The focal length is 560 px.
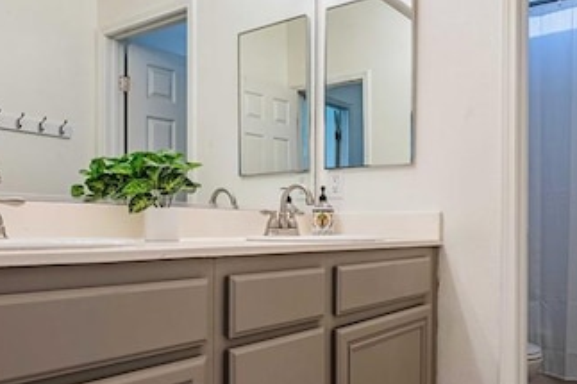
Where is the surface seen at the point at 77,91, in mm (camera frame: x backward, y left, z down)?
(-1597, 558, -263)

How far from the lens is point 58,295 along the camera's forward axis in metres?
0.87

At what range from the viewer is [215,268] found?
112cm

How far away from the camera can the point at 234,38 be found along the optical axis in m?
2.08

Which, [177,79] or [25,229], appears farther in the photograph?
[177,79]

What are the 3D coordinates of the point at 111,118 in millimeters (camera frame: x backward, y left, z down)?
(-1666, 493, -202)

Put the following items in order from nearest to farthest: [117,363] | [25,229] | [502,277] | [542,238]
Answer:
[117,363], [25,229], [502,277], [542,238]

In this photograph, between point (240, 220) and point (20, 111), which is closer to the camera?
point (20, 111)

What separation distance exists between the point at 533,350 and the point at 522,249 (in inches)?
28.7

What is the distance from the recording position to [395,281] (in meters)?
1.65

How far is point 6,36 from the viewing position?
4.84ft

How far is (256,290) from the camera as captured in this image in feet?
3.89

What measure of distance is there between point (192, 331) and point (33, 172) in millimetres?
695

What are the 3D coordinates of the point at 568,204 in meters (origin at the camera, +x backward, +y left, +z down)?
(-2.54, -1.34, 0.06)

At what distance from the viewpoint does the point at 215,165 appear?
1.96 m

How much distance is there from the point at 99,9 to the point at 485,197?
1.28 meters

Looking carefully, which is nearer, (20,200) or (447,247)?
(20,200)

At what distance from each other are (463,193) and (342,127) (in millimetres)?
595

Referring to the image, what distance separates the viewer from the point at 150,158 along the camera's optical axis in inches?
63.7

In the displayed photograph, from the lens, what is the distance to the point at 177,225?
1609 millimetres

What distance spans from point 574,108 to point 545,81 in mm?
205

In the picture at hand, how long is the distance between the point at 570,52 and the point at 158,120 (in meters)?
1.96

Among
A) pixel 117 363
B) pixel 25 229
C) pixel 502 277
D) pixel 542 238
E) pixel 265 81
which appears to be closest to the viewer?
pixel 117 363
